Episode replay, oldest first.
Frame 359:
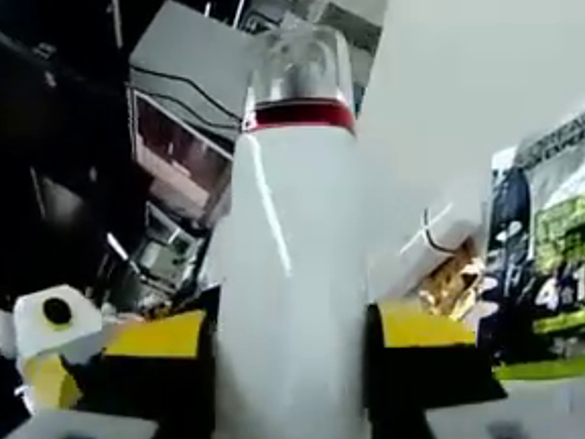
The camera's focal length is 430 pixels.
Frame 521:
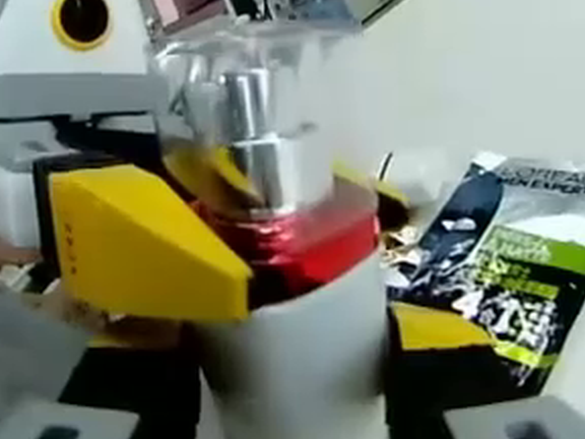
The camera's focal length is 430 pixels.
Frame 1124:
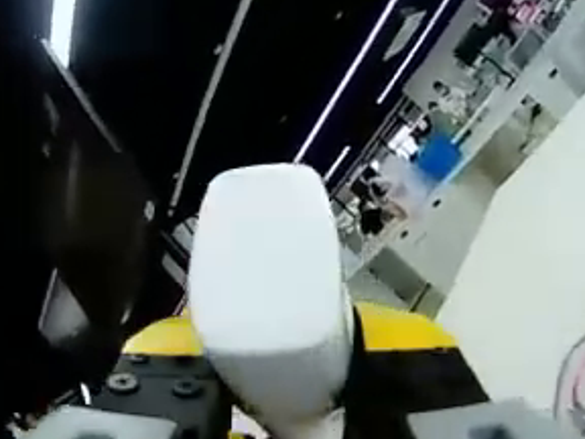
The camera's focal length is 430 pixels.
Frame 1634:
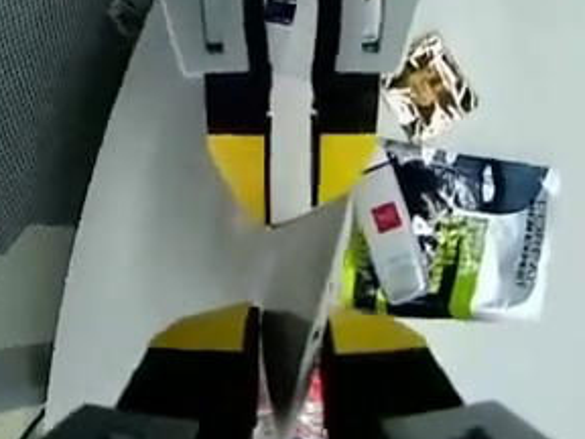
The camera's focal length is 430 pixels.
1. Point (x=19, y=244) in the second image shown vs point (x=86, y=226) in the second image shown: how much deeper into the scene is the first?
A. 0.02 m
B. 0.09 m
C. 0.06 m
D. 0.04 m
A.
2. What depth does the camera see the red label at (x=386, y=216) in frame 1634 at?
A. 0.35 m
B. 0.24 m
B.
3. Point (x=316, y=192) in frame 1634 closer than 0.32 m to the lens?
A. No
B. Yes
B.
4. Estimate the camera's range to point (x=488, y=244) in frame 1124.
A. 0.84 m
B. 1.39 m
A.
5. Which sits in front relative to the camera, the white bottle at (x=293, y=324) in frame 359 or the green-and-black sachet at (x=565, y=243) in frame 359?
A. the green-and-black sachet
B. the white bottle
B.
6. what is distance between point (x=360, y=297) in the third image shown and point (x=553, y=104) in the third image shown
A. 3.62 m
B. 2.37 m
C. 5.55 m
B.
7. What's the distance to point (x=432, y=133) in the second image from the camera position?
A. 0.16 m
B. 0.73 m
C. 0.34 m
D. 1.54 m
C.
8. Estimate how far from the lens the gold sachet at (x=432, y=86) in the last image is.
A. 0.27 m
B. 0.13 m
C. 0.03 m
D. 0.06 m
A.
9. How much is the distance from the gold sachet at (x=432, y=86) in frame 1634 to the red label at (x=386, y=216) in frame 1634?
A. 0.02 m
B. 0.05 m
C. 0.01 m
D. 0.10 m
D.
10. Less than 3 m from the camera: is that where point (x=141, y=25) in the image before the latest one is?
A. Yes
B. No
A.
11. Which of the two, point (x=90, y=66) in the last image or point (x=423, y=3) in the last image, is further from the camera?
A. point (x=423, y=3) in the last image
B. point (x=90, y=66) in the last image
B.
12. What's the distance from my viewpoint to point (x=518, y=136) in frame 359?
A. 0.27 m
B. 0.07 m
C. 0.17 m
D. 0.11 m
A.
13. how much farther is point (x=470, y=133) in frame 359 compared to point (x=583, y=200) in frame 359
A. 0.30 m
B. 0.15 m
B.
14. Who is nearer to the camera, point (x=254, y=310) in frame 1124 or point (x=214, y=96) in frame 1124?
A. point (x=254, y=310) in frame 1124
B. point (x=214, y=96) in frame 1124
A.
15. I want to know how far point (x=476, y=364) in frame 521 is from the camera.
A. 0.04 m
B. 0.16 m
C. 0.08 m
C.
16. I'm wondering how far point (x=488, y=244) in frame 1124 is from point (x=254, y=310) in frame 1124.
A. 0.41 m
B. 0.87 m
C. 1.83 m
B.
